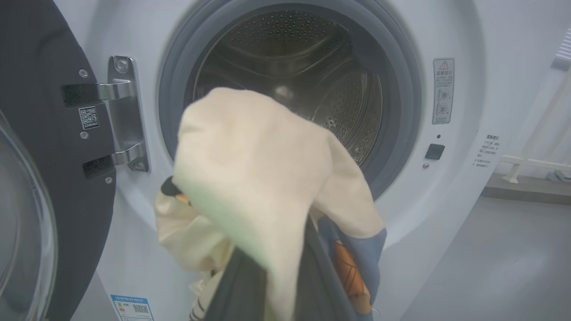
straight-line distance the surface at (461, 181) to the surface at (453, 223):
7.9 cm.
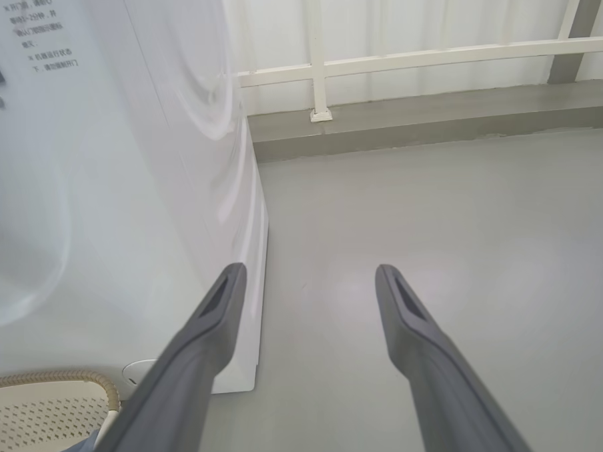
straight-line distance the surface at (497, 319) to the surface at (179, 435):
60.9 cm.
